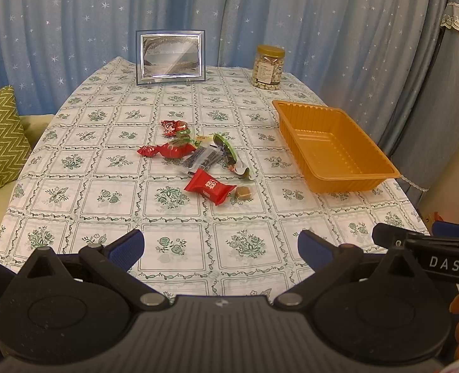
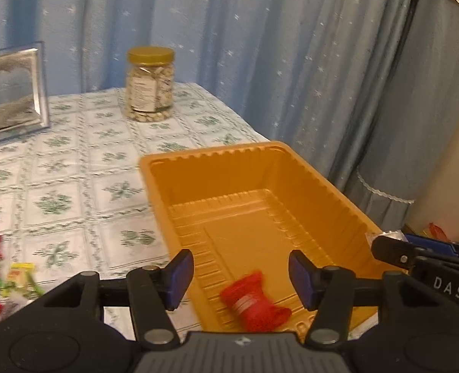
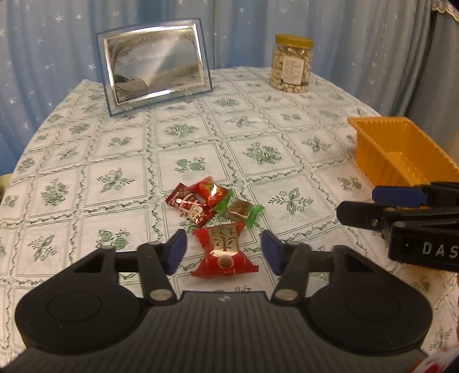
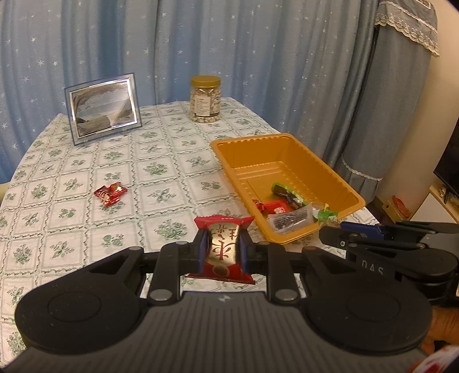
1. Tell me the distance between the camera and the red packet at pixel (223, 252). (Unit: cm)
It's 13.5 centimeters away.
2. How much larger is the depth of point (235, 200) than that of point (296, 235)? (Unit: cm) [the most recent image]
Point (235, 200) sits 13.4 centimeters further back.
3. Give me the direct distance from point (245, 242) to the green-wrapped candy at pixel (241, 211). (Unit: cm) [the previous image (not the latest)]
~3.1 centimeters
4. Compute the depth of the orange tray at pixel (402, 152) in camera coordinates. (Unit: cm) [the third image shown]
Approximately 31.6 centimeters.
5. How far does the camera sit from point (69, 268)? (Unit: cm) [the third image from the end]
Somewhere near 25.4 centimeters.
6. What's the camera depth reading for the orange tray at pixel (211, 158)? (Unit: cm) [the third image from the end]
35.7 centimeters.
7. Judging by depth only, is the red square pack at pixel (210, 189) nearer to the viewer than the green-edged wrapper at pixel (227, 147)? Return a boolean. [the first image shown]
true
